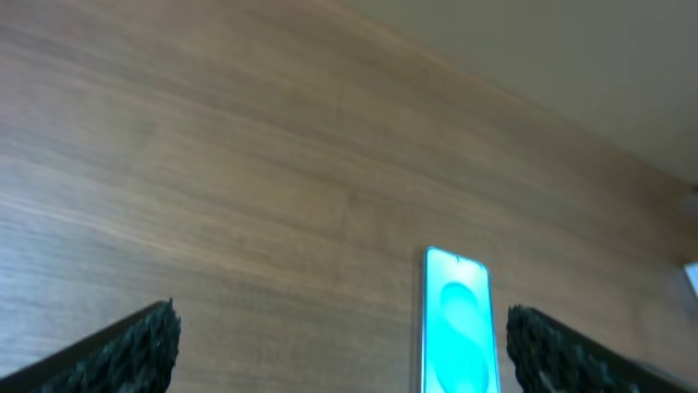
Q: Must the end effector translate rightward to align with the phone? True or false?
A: true
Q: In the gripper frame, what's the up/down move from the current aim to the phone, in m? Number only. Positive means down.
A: +0.157
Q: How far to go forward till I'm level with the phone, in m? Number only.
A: 0.130
